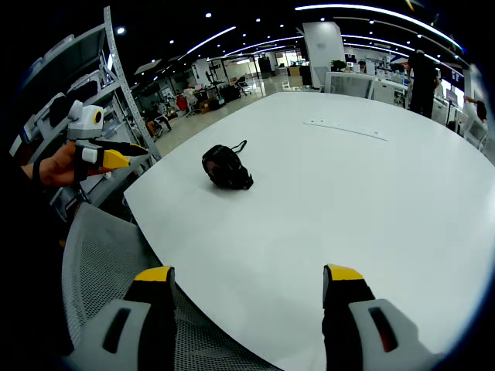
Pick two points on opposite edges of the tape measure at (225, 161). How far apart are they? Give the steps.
Physical span ≈ 9.1 cm
Opposite edges: (223, 145), (229, 189)
Span in pixels = √((229 - 223)² + (189 - 145)²) = 44 px
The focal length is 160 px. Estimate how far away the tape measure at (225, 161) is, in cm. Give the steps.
Distance = focal length · physical span / span in pixels = 160 · 9.1 / 44 = 33.1 cm
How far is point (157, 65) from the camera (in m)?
3.78
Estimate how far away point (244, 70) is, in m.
4.87
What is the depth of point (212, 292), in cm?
19.4
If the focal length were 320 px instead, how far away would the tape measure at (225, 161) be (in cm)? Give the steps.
Distance = focal length · physical span / span in pixels = 320 · 9.1 / 44 = 66.2 cm
